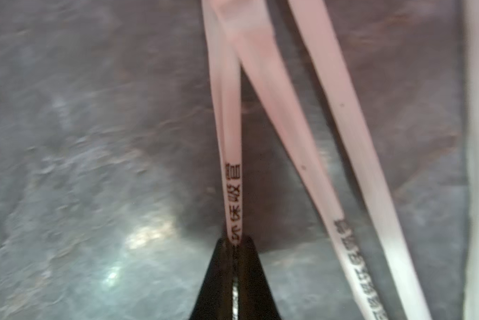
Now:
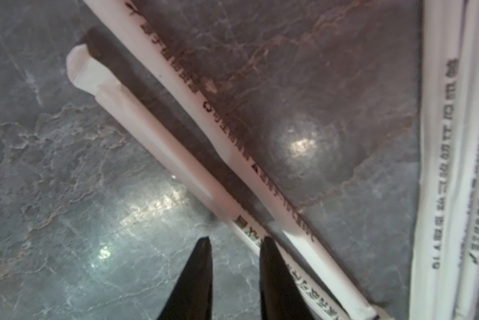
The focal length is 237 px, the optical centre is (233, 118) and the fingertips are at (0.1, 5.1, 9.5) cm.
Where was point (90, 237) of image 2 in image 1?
[110, 266]
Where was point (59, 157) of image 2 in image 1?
[83, 182]
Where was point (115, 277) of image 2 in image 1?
[135, 310]
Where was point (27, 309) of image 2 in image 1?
out of view
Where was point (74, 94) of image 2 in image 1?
[101, 118]
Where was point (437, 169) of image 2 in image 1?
out of view
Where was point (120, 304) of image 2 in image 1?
out of view
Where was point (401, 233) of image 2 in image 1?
[448, 265]
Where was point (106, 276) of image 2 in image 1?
[126, 309]
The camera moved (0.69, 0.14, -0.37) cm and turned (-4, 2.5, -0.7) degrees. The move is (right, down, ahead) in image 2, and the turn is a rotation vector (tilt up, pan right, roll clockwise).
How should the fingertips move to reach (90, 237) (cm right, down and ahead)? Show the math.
Match in image 1: (110, 266)
Lens distortion: small, but non-square pixels can throw off triangulation
Estimated depth ≈ 10.4 cm
Right of the camera ≈ -6.3 cm
Down from the camera ≈ 4.9 cm
From the fingertips = (right, down, depth) - fingertips = (-6.3, 4.9, 10.4) - (0.1, 5.1, 9.5) = (-6.4, -0.2, 0.9) cm
Between the fingers? no
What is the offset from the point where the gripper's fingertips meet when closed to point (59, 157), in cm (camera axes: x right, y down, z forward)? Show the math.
Match in image 1: (83, 182)
Lens distortion: small
Without the rotation = (83, 182) rotated by (4, -2.5, 0.7) degrees = (70, 164)
Parallax in x = 70 - 59 = 11 px
Pixels from centre = 70 - 233 = -163 px
Depth = (focal length * move right - pixels from centre * move ahead) / parallax = (237 * 0.69 - (-163) * (-0.37)) / 11 = (163.53 - 60.31) / 11 = 103.22 / 11 = 9.4 cm
Right of the camera = (x - centre x) * depth / focal length = (59 - 233) * 9.4 / 237 = -6.9 cm
Down from the camera = (y - centre y) * depth / focal length = (157 - 118) * 9.4 / 237 = 1.5 cm
From the fingertips = (right, down, depth) - fingertips = (-6.9, 1.5, 9.4) - (0.1, 5.1, 9.5) = (-7.0, -3.6, -0.1) cm
Between the fingers? no
